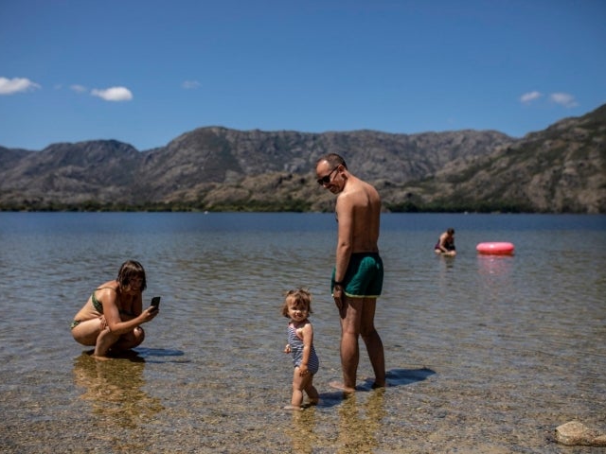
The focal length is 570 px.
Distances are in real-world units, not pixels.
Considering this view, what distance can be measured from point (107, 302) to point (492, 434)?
7122mm

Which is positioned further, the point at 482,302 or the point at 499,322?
the point at 482,302

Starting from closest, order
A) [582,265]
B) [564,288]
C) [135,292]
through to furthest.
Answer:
[135,292] < [564,288] < [582,265]

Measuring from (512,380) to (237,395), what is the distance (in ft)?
15.9

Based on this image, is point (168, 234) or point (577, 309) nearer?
point (577, 309)

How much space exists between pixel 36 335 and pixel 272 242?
4403cm

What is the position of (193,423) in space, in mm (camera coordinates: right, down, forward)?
(-1492, 2681, 7776)

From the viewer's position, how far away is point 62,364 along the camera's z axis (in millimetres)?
10797

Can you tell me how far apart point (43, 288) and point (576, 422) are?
19.9 meters

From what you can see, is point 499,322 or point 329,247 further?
point 329,247

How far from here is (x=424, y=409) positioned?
28.1 feet

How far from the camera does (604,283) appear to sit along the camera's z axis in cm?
2467

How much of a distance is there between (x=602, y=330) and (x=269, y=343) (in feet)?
27.9

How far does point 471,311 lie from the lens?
693 inches

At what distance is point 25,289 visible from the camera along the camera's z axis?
70.4 feet

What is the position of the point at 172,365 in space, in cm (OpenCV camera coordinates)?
(-250, 266, 1093)

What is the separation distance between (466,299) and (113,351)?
505 inches

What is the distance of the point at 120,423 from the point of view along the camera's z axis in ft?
25.2

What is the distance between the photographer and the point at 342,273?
8.67 m

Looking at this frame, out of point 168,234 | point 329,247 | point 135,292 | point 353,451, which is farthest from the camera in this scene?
point 168,234

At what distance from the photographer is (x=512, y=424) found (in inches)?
310

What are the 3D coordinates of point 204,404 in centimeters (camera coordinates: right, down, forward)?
(-150, 269, 862)

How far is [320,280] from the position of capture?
1021 inches
